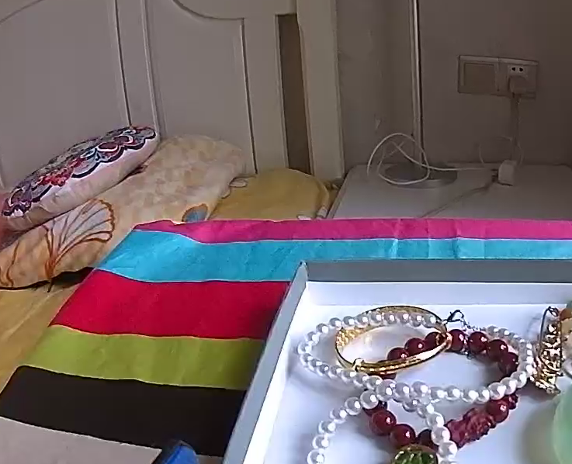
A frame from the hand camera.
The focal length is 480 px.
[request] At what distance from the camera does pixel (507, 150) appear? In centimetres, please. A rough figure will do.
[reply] 99 cm
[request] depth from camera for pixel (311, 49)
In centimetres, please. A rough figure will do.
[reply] 97 cm
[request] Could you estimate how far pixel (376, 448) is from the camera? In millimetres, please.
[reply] 187 mm
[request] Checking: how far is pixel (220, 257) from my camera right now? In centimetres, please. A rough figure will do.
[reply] 39 cm
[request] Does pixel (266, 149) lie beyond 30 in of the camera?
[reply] yep
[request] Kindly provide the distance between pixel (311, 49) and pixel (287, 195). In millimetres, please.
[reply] 321 mm
